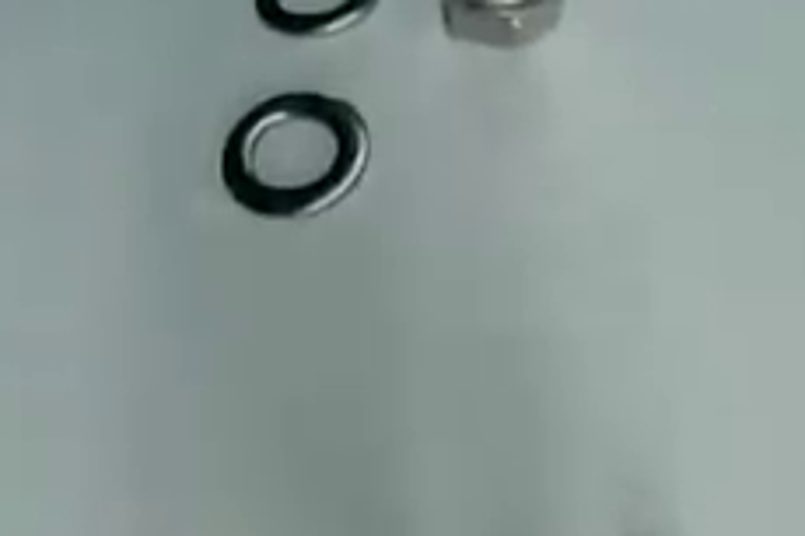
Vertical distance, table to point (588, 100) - 0.000 m
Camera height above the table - 0.142 m
